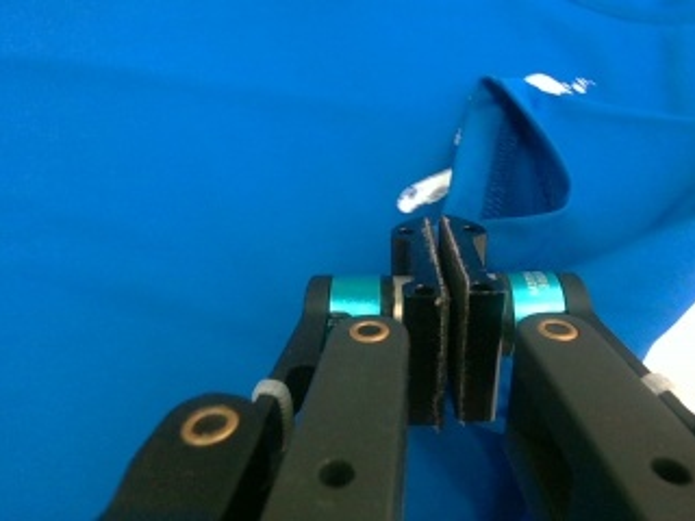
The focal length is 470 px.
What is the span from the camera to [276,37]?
0.602 feet

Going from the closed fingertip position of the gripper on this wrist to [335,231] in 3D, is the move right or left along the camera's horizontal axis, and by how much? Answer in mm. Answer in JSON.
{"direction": "left", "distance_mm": 21}

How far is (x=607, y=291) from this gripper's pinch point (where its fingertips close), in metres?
0.049

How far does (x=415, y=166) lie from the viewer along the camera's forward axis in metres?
0.151

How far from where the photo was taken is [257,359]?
0.421 ft

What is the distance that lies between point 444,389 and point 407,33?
143 millimetres

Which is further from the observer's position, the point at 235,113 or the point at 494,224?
the point at 235,113

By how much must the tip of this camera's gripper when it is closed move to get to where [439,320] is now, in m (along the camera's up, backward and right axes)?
(-0.004, 0.028, -0.001)

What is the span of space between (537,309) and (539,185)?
0.230 ft

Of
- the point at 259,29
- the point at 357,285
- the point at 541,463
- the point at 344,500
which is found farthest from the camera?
the point at 259,29

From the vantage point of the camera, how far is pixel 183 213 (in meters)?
0.153

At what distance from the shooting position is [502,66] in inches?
6.54

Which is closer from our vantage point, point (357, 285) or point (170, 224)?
point (357, 285)

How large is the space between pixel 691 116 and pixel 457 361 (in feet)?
0.427

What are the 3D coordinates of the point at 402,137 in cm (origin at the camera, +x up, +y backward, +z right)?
(4.1, -15.6, 1.9)

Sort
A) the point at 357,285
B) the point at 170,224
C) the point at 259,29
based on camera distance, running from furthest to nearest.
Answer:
1. the point at 259,29
2. the point at 170,224
3. the point at 357,285

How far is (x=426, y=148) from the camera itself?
0.153 metres

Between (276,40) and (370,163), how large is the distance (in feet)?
0.230

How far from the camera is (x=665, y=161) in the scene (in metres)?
0.142

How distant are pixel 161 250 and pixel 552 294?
0.114 metres

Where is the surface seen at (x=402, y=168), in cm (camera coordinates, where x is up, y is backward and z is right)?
(3.0, -15.1, 1.8)

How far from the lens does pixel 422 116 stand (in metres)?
0.160

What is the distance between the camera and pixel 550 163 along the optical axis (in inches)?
5.53

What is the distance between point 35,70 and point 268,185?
111 millimetres

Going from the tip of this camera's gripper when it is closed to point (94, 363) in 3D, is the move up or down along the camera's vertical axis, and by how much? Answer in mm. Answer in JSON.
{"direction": "down", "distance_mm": 22}

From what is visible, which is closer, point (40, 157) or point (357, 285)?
point (357, 285)

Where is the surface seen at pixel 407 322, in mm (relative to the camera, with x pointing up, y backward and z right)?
(-11, -84, 11)
